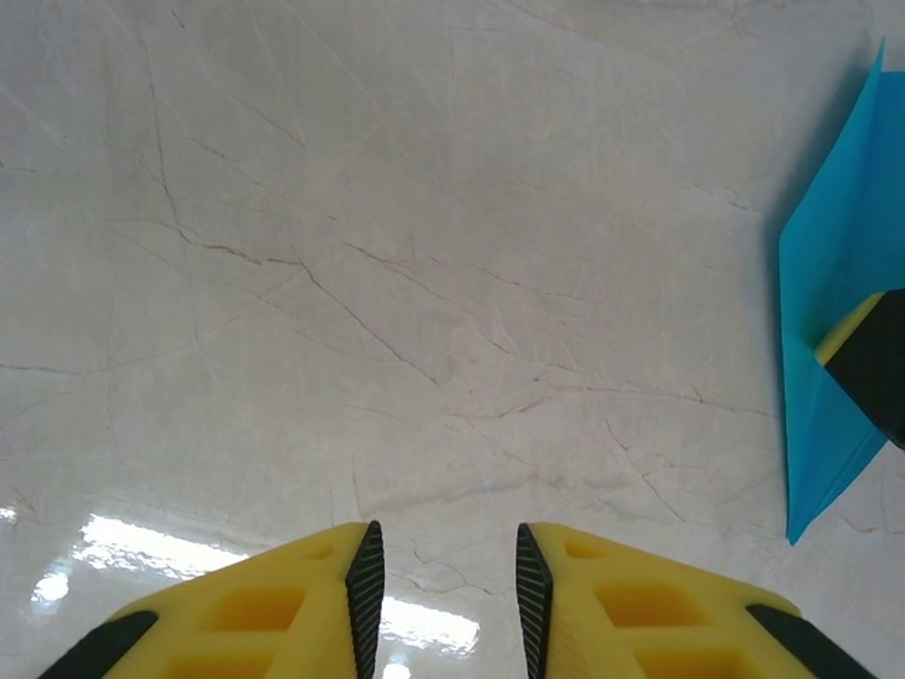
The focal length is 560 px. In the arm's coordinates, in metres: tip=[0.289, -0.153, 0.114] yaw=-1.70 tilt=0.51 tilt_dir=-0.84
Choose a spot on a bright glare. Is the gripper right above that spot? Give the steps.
Bright glare: at (419, 625)
Going straight down, the gripper lands at: (345, 427)
Offset right in the picture: about 0.025 m
Offset up in the picture: about -0.075 m
Picture right, in the arm's axes = (cos(yaw), sin(yaw)) = (cos(-1.70), sin(-1.70)) = (-0.129, -0.992)
Picture up, in the arm's axes = (-sin(yaw), cos(yaw)) = (0.992, -0.129)
Move = offset right * picture right + offset up * picture up = 0.025 * (-0.129, -0.992) + (-0.075) * (0.992, -0.129) = (-0.078, -0.015) m
Goal = tip + move = (0.289, -0.153) + (-0.078, -0.015) = (0.211, -0.168) m
Length of the move = sqrt((-0.078)^2 + (-0.015)^2) = 0.079 m
Lined up (within 0.02 m)? 0.079 >= 0.02, so no
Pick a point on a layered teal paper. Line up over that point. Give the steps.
Layered teal paper: at (843, 236)
Going straight down, the gripper lands at: (345, 427)
Offset right in the picture: about 0.213 m
Offset up in the picture: about 0.068 m
Picture right, in the arm's axes = (cos(yaw), sin(yaw)) = (cos(-1.70), sin(-1.70)) = (-0.129, -0.992)
Picture up, in the arm's axes = (-sin(yaw), cos(yaw)) = (0.992, -0.129)
Move = offset right * picture right + offset up * picture up = 0.213 * (-0.129, -0.992) + 0.068 * (0.992, -0.129) = (0.040, -0.220) m
Goal = tip + move = (0.289, -0.153) + (0.040, -0.220) = (0.329, -0.373) m
Length of the move = sqrt(0.040^2 + (-0.220)^2) = 0.224 m
Lined up to begin with (within 0.02 m)? 0.224 >= 0.02, so no
